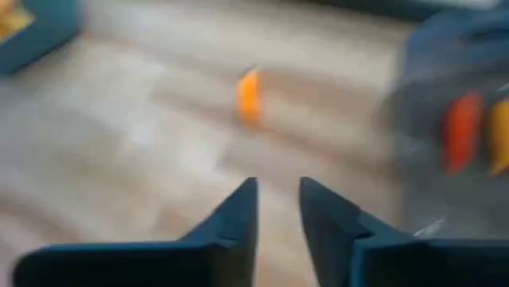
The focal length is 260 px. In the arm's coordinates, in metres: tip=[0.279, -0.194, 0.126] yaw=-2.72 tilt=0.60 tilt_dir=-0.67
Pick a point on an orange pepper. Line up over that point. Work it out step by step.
Orange pepper: at (465, 110)
Going straight down, the gripper lands at: (315, 187)
Gap right in the image: about 0.123 m
Gap up in the image: about 0.061 m
Image right, in the arm's axes = (cos(yaw), sin(yaw)) = (cos(-2.72), sin(-2.72)) = (-0.912, -0.409)
Image up, in the arm's axes = (-sin(yaw), cos(yaw)) = (0.409, -0.912)
Move = gap right * image right + gap up * image up = 0.123 * (-0.912, -0.409) + 0.061 * (0.409, -0.912) = (-0.087, -0.106) m
New position = tip + move = (0.279, -0.194) + (-0.087, -0.106) = (0.192, -0.300) m
Length of the move = sqrt((-0.087)^2 + (-0.106)^2) = 0.137 m
Lined up already (within 0.02 m)? 0.137 >= 0.02, so no
